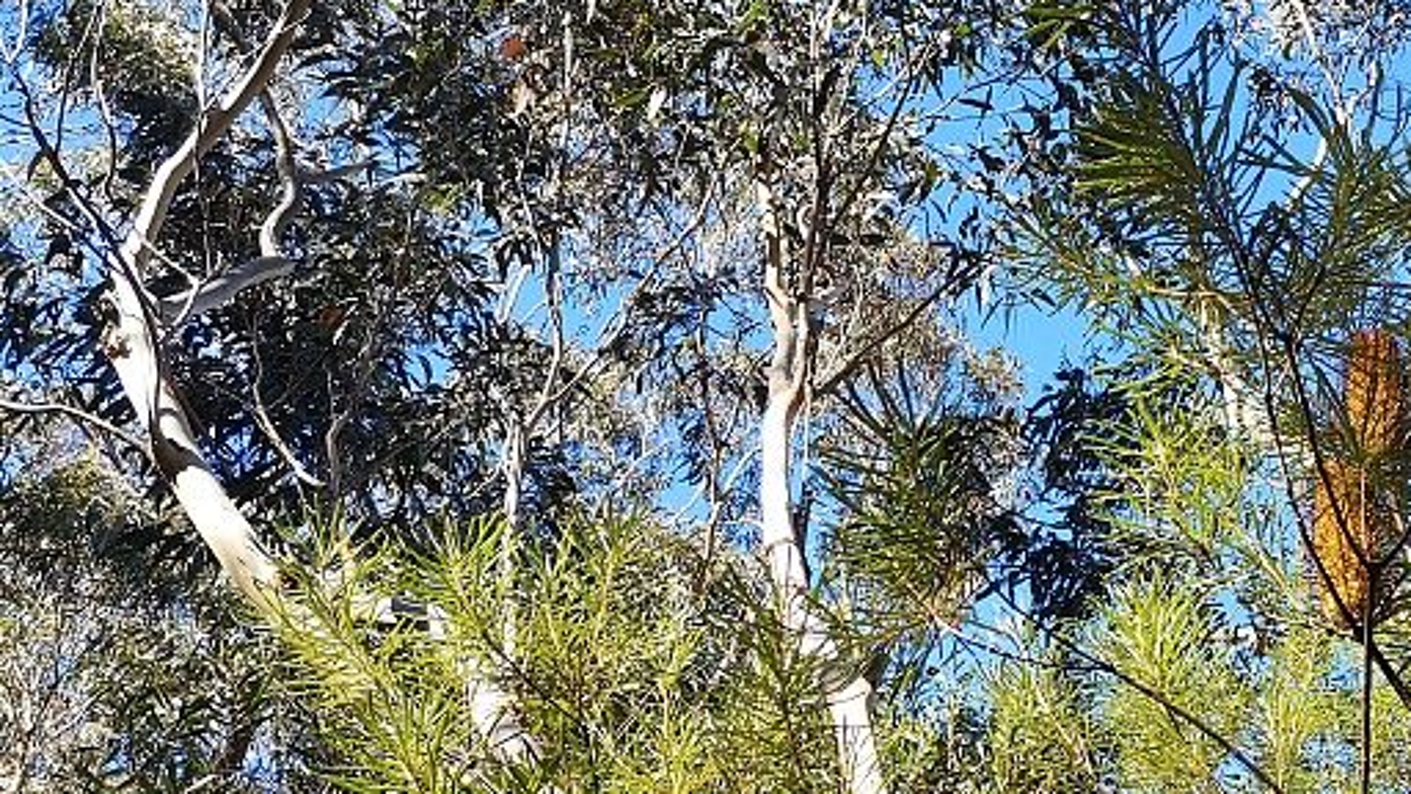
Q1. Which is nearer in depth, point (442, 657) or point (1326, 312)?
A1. Point (1326, 312).

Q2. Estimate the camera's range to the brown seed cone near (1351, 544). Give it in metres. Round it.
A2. 2.1 m.

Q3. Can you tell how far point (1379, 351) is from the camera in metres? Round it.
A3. 2.2 m.

